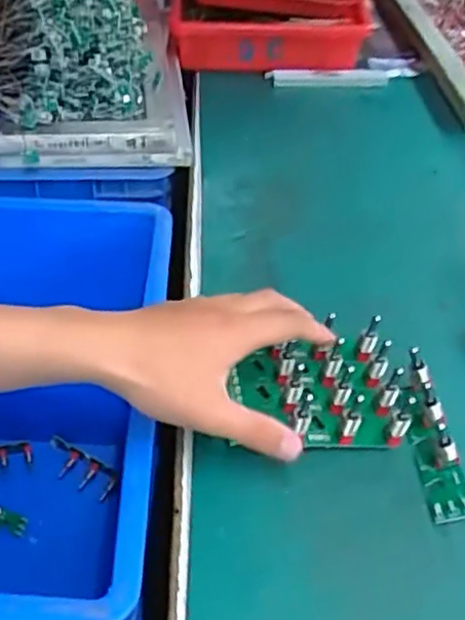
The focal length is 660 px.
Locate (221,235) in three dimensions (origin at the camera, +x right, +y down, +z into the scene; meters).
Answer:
(-0.012, -0.067, 0.610)

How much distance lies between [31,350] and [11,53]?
452 mm

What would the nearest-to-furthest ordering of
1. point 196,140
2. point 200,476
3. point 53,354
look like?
1. point 53,354
2. point 200,476
3. point 196,140

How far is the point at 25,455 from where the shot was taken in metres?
0.84

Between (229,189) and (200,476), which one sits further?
(229,189)

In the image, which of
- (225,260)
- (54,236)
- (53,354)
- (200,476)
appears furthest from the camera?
(54,236)

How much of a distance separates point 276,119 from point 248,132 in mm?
46

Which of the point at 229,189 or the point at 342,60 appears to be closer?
the point at 229,189

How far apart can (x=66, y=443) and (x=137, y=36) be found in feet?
1.68

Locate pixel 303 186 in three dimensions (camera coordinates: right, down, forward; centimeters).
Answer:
(6.7, -12.0, 66.8)

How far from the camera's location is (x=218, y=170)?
0.68 metres

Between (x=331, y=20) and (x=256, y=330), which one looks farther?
(x=331, y=20)

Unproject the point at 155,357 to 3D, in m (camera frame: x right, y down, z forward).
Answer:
(-0.045, 0.028, 0.375)

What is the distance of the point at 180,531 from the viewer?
384 mm

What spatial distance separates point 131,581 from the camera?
0.35m

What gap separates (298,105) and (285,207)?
9.22 inches

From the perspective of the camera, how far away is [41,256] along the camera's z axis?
661 mm

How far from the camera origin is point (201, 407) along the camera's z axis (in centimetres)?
37.6

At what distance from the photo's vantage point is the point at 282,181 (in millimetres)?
677

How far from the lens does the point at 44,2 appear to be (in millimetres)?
672

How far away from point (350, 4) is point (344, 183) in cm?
33.3

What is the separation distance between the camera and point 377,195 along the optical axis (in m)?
0.66

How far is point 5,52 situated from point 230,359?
481 millimetres
